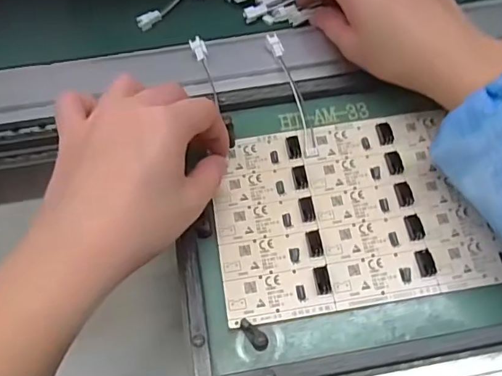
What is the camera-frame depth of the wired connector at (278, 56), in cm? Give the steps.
Opposite edges: (270, 33), (314, 156)
Real span across the view ≈ 9.3 cm
Span in pixels = √((314 - 270)² + (156 - 33)²) = 131 px
Focal length ≈ 460 px
Depth = focal length · real span / span in pixels = 460 · 9.3 / 131 = 32.7 cm
